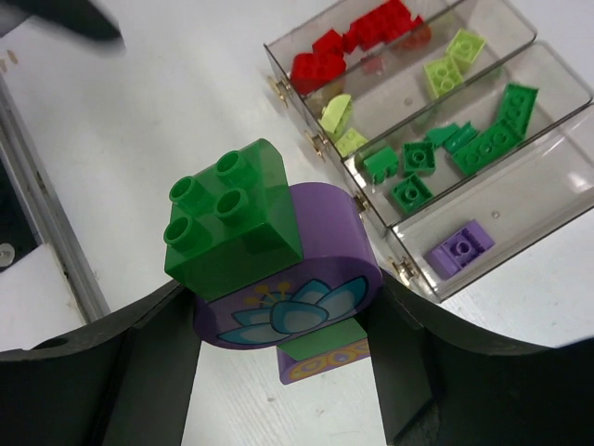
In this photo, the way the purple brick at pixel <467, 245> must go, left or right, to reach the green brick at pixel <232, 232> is left.
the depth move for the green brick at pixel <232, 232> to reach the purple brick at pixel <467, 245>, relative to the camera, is farther
